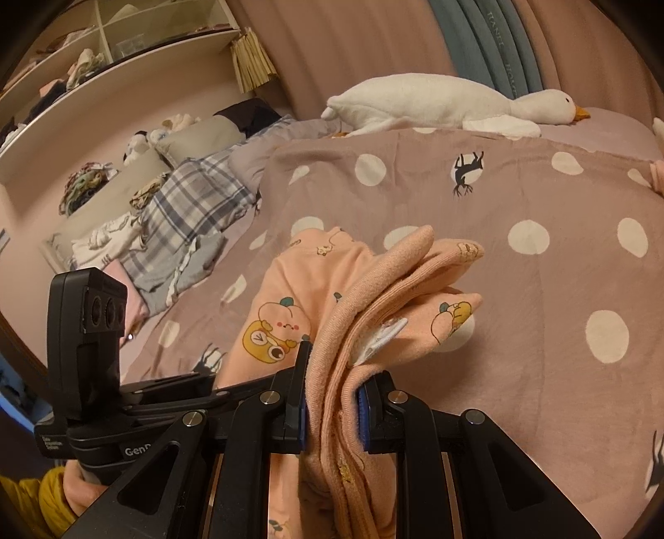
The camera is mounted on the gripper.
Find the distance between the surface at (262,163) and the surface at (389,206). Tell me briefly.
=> Around 58.0 centimetres, point to point.
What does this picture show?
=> A black gripper pinches a peach-coloured printed garment in front of a bed with a polka-dot cover, a white bird plush, and clothes piled to the left.
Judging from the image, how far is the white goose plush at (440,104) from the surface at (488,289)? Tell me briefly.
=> Close to 47.0 centimetres.
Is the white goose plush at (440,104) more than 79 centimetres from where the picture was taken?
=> no
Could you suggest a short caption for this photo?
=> A black gripper holds a folded peach garment in front of a bed.
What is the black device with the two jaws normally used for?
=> Gripping and picking things up
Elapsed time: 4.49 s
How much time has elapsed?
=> 4.49 s
